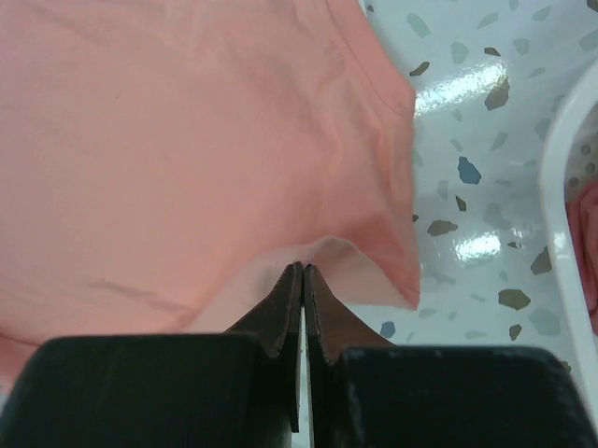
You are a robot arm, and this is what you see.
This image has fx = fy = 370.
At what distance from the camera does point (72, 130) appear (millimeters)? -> ~344 mm
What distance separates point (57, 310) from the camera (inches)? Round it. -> ~16 in
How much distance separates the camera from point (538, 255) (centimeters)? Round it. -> ~25 cm
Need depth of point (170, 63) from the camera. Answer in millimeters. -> ~301 mm
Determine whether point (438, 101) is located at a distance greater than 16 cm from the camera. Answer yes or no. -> Yes
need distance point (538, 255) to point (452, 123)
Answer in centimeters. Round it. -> ~11 cm
